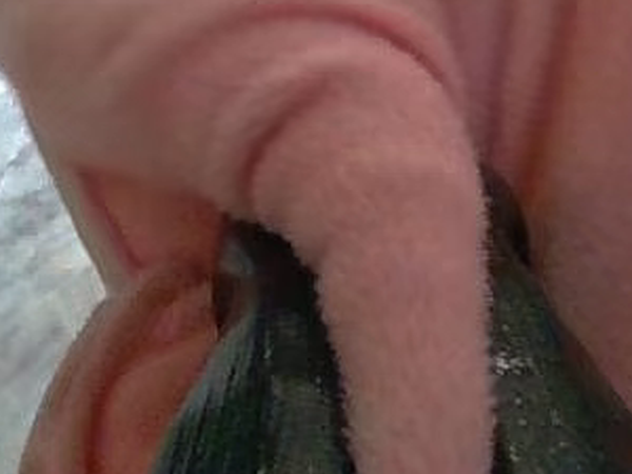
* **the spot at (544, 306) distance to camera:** 6.6 cm
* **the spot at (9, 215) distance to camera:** 103.5 cm
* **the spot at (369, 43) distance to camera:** 7.2 cm
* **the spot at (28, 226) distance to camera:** 102.9 cm
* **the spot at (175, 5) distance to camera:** 7.9 cm
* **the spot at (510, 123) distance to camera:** 9.6 cm
